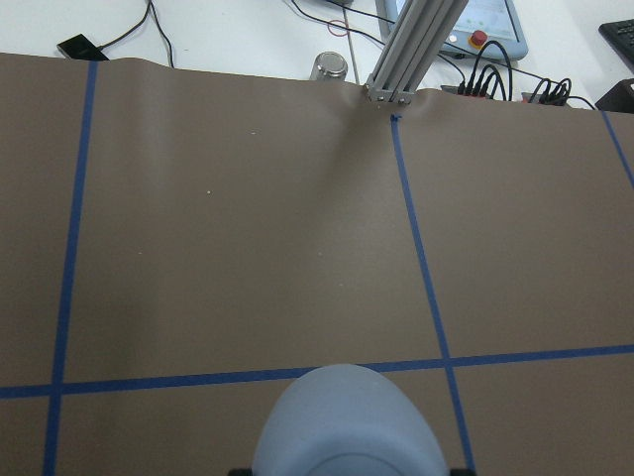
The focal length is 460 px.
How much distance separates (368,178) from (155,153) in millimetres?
261

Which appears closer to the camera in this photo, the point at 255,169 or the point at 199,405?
the point at 199,405

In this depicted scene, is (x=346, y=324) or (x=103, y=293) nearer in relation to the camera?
(x=103, y=293)

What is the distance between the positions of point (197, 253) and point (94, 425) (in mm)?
186

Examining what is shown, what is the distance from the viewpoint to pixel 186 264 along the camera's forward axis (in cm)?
48.2

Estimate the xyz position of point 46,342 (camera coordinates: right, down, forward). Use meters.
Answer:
(-0.248, 0.094, 0.419)

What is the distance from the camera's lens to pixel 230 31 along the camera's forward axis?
768 millimetres

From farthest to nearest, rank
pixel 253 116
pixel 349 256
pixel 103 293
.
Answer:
pixel 253 116, pixel 349 256, pixel 103 293

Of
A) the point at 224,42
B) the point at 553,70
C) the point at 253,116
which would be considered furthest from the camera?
the point at 553,70

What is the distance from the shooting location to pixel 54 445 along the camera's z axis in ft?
1.270

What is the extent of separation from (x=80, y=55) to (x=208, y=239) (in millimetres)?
379

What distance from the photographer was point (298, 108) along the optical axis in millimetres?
617

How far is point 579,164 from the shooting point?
67.5 cm

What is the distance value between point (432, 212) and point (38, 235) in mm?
451

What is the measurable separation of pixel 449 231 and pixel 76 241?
432 millimetres

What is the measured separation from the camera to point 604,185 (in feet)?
2.192

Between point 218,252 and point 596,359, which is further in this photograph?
point 596,359

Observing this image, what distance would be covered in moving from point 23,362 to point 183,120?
30.9 centimetres

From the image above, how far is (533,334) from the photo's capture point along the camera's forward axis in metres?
0.552

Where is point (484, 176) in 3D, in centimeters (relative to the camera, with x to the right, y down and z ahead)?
(23.2, -8.8, 63.5)

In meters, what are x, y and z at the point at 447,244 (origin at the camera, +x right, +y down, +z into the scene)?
(0.165, 0.006, 0.583)

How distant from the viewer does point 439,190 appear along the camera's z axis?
61.4 centimetres

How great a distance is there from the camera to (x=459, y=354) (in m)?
0.524
